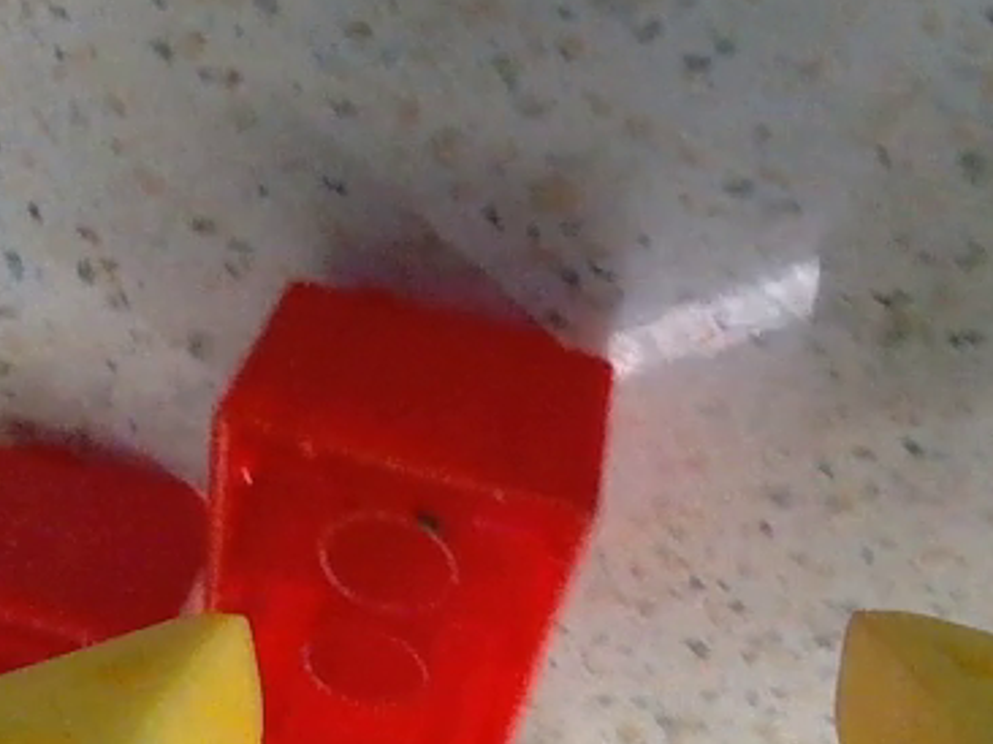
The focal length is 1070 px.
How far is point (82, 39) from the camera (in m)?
0.09
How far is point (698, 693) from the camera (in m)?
0.13
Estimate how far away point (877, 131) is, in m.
0.09
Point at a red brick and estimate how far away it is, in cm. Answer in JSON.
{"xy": [405, 574], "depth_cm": 9.2}
